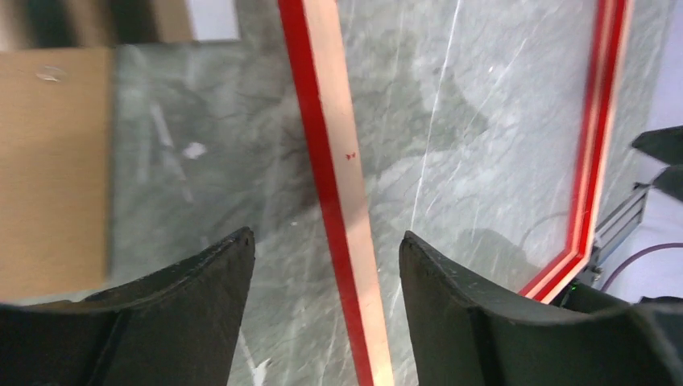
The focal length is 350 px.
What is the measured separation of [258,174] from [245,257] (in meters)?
0.04

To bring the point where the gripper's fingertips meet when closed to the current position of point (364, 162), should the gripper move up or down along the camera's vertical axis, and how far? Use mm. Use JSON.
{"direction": "up", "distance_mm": 35}

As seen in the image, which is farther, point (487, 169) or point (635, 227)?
point (635, 227)

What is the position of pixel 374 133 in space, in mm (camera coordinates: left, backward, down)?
(-19, -192, -34)

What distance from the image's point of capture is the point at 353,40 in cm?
16.9

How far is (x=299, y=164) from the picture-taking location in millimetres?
169

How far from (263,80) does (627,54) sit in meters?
0.43

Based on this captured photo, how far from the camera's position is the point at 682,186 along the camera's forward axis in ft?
0.56

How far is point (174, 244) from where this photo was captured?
0.14 m

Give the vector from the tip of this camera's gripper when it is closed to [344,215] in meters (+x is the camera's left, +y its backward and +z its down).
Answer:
(-0.008, -0.020, -0.008)

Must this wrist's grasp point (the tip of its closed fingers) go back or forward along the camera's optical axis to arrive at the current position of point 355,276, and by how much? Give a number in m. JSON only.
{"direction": "forward", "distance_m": 0.035}

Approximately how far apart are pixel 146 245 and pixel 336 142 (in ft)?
0.29

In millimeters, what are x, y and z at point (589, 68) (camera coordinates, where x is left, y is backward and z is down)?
(-240, -330, -122)

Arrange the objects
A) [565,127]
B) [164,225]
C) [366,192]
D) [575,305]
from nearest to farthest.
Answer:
1. [164,225]
2. [366,192]
3. [565,127]
4. [575,305]

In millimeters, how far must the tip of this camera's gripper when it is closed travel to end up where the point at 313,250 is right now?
42

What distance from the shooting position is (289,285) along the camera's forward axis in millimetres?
185

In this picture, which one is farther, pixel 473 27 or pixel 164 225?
pixel 473 27

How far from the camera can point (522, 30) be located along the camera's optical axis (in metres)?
0.25

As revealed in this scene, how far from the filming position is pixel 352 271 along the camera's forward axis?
0.18m

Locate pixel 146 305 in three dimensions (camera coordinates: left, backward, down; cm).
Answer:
(3.9, -6.8, 2.2)

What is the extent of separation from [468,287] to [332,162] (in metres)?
0.09

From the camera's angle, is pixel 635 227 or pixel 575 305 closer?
pixel 575 305

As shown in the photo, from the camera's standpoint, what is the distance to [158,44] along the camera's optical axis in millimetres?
122

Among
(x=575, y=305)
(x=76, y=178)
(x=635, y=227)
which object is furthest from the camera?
(x=635, y=227)

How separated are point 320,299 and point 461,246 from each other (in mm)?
132

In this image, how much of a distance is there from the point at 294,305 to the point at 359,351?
6.0 cm

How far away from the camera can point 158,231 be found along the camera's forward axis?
0.14 metres
